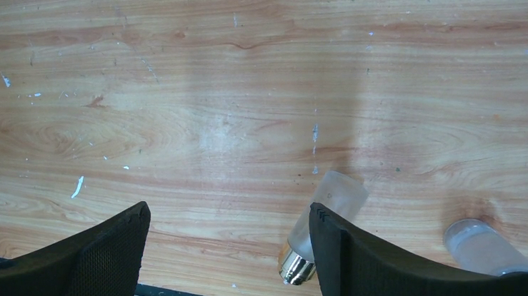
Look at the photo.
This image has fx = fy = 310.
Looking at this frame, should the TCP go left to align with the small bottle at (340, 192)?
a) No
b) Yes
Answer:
a) No
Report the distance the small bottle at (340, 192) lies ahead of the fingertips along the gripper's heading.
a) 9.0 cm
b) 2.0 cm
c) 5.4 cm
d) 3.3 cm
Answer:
c) 5.4 cm
